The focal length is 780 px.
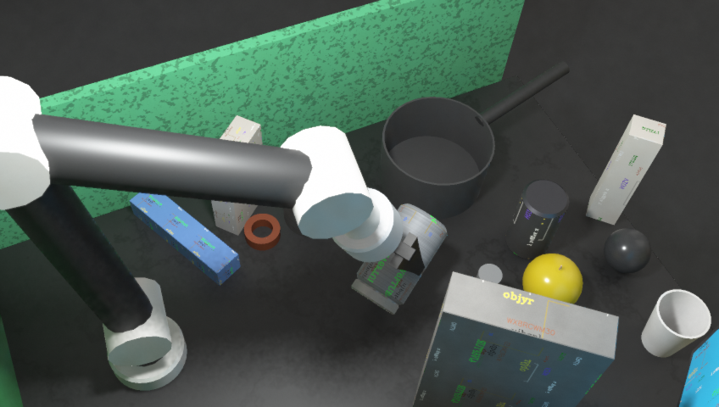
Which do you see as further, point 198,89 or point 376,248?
point 198,89

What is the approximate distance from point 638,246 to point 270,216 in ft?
1.77

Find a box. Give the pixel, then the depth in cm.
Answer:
(186, 236), 112.0 cm

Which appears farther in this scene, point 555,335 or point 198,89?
point 198,89

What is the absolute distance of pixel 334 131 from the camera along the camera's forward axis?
2.517 feet

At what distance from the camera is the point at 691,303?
106.0cm

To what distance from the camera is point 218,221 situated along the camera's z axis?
1.16m

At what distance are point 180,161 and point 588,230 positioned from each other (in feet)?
2.42

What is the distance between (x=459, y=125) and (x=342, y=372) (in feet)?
1.45

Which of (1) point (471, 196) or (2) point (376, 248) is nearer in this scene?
(2) point (376, 248)

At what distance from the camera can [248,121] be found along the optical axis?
1.08 metres

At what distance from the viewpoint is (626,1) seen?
8.196 feet

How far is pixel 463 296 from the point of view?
2.572 feet

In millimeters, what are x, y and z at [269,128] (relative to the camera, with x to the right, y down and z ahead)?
(-147, -122, 1269)

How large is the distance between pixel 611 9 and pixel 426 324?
173.0cm

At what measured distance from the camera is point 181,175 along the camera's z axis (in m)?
0.69

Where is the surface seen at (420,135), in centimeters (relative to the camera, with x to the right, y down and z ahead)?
(10.0, -11.3, 128.6)

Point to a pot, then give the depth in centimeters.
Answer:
(445, 148), 127.7 centimeters

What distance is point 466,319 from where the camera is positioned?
0.77m
